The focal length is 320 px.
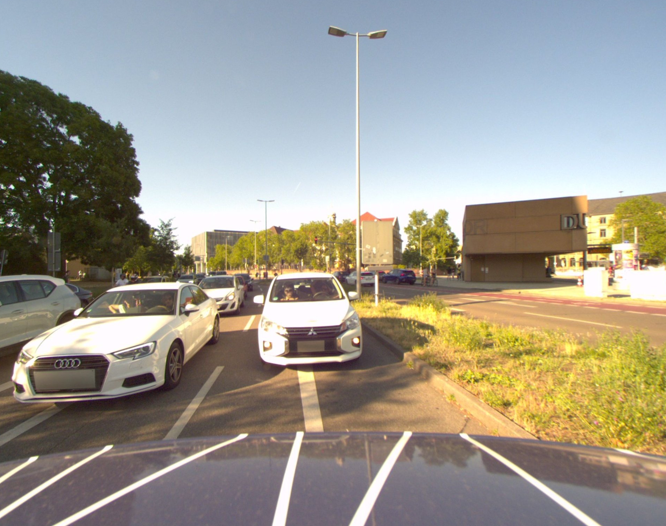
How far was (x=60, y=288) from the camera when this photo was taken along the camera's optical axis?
658 cm

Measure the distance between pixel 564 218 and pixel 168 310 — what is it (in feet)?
110

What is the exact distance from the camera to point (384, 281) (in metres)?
35.4

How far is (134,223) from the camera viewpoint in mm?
31701

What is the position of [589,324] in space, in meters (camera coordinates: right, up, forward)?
(7.27, -1.78, 9.93)

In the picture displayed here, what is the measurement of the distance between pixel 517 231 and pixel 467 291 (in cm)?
1192

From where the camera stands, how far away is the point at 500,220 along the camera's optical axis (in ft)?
103

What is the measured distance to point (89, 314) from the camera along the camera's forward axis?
4.52m

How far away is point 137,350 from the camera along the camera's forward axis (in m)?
3.47

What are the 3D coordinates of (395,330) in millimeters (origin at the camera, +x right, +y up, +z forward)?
(1469, -1659, 7887)

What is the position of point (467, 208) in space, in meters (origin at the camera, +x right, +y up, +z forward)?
(12.70, 5.14, 32.42)

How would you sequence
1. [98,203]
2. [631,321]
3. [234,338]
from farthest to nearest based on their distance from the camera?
[98,203]
[631,321]
[234,338]

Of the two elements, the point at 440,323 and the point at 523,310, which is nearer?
the point at 440,323

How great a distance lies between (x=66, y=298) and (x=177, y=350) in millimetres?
4574

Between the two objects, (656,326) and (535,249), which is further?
(535,249)

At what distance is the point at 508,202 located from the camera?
3129cm

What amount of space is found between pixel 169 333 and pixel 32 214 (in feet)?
98.7

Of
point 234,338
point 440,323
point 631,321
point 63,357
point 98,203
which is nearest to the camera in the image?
point 63,357

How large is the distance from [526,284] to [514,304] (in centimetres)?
1848

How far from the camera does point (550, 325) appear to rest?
9779 mm

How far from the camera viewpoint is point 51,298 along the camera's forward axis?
614cm

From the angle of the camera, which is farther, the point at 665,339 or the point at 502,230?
the point at 502,230

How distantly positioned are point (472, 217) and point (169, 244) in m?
30.4
